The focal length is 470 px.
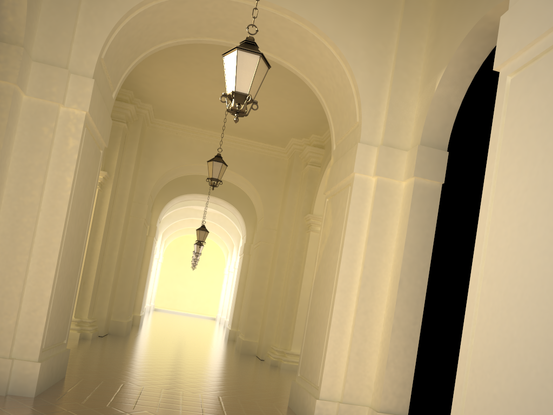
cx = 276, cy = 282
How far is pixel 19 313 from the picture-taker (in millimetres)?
5714

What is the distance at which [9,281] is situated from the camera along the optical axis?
5632 mm

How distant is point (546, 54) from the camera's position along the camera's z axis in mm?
3099

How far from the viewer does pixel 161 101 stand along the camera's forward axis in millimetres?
12912

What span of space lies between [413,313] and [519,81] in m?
3.49

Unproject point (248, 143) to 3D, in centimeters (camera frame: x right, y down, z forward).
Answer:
(-89, -436, 1478)

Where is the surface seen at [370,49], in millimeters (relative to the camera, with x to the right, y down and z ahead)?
(1331, -3288, 6678)

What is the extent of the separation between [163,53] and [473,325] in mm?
9508

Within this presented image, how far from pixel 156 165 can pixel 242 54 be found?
1046 cm

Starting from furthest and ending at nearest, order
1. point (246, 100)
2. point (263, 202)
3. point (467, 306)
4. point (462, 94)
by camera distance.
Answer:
point (263, 202)
point (462, 94)
point (246, 100)
point (467, 306)

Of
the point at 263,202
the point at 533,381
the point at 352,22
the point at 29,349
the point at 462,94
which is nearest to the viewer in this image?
the point at 533,381

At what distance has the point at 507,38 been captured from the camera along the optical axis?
11.3 feet

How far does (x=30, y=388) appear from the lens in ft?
18.7

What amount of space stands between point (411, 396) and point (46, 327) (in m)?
4.74

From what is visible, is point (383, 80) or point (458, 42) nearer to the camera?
point (458, 42)

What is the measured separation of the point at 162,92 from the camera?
12.3 meters

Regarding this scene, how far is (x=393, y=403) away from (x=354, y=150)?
11.5 feet

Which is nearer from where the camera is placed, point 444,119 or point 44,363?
point 44,363

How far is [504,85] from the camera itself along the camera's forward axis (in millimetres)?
3452

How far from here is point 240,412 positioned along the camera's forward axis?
672cm

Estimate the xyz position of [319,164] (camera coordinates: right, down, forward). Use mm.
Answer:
(1243, -3401, 13524)

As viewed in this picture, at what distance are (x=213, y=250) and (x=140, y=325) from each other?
22.6 metres

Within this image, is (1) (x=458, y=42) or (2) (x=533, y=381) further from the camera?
(1) (x=458, y=42)
